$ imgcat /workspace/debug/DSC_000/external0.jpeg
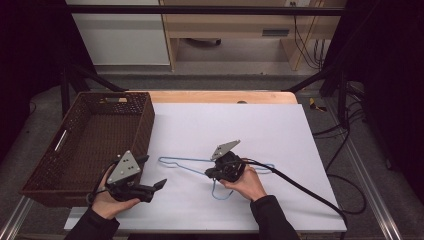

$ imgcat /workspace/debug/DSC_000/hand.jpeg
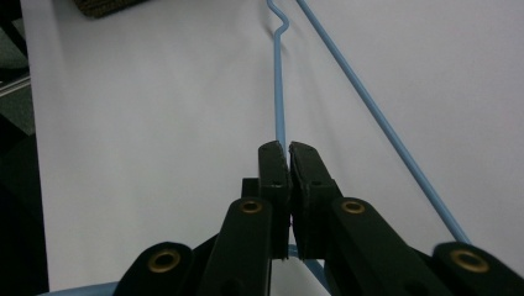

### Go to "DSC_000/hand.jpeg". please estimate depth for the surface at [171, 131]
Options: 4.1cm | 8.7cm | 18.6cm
18.6cm

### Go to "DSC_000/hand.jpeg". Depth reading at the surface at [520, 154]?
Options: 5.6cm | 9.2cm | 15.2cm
15.2cm

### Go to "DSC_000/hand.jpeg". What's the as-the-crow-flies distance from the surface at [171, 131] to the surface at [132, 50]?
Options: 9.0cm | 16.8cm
9.0cm

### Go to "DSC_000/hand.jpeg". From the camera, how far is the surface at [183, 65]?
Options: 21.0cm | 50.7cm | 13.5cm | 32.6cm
21.0cm

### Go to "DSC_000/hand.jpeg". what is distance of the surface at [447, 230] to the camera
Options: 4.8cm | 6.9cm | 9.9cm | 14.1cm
14.1cm

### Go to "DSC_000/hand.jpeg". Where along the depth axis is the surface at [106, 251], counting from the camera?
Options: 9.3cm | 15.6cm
15.6cm

